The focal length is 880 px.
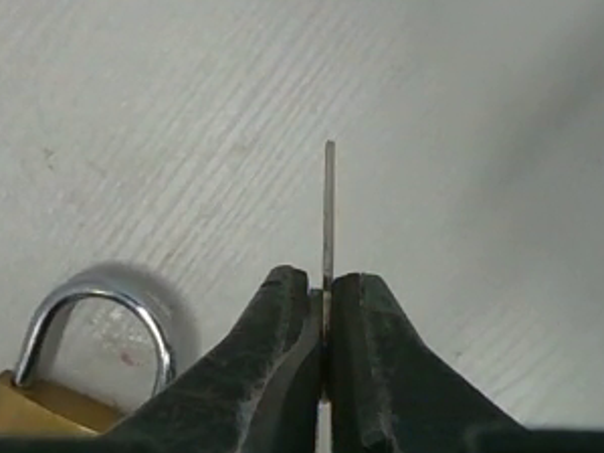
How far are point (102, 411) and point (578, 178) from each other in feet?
0.59

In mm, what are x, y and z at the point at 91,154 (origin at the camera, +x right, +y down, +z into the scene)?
(-70, -25, 298)

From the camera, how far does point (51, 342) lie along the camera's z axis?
31.8cm

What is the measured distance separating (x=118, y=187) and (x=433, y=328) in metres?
0.12

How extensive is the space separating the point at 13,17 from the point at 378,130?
12.8 cm

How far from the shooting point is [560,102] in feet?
0.87

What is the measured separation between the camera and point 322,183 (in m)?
0.29

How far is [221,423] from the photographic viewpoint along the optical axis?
8.2cm

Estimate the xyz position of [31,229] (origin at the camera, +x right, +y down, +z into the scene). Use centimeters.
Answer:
(-9.3, 0.1, 30.9)

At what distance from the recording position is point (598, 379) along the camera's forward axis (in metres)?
0.28

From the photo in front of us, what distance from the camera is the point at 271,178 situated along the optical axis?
0.29 m

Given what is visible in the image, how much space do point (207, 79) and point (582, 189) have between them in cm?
12.5

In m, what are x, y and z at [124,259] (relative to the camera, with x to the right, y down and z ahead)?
(-0.060, 0.011, 0.305)

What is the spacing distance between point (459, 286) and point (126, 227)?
0.373 feet

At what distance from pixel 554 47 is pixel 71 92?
0.517ft

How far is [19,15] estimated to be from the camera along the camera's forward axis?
29.2 cm

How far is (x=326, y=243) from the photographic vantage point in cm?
28.7

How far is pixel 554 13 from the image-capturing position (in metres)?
0.26
